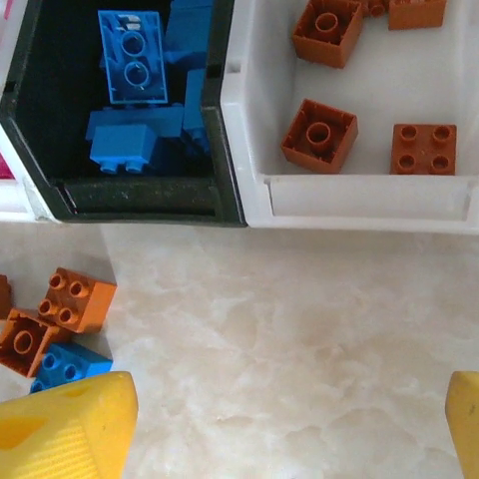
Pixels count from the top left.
To line up with the studded blue brick near (68, 363), the gripper must shift left.
Compared with the fingertips, the orange brick near (77, 299) sits off to the side by 126 millimeters to the left.
The distance between the lens and the orange brick near (77, 299) is 231 millimeters.
